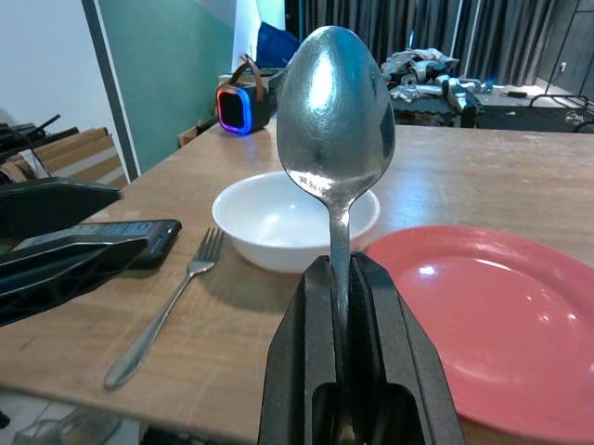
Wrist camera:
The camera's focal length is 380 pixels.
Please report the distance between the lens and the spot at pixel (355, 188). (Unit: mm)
127 millimetres.
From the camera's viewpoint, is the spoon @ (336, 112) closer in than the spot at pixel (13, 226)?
Yep.
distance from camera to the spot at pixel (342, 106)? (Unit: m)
0.126 metres.
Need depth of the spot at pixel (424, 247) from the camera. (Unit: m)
0.334 metres.
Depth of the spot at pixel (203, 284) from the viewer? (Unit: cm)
31.9 centimetres.
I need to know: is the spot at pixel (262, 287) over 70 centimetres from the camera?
Nope.
